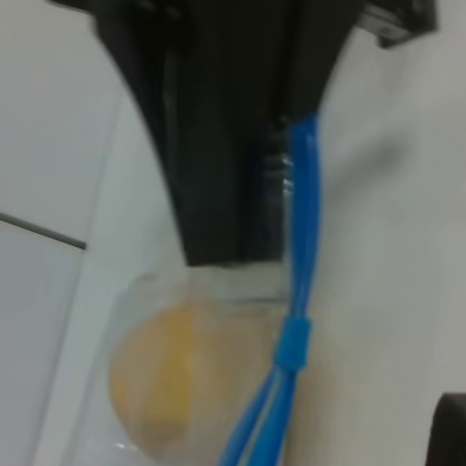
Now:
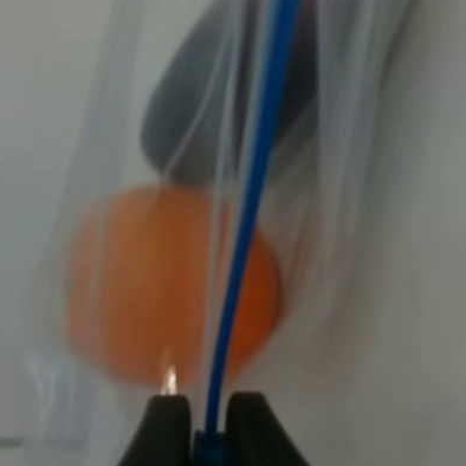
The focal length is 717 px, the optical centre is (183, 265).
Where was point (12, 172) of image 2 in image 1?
out of view
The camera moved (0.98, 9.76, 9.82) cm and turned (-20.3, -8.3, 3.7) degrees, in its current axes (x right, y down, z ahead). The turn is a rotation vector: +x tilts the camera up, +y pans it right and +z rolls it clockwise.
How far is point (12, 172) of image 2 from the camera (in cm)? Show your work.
In image 1: out of view, so can't triangulate
Estimated depth ≈ 36.8 cm
